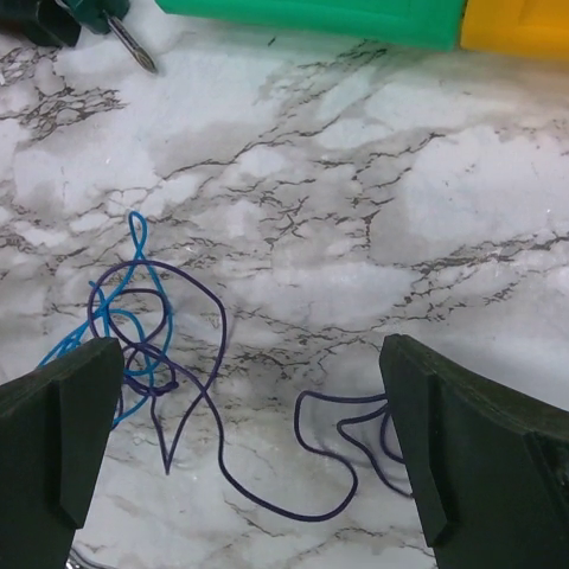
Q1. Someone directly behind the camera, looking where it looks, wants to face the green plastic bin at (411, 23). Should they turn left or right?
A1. right

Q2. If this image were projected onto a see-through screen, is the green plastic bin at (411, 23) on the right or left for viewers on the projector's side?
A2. right

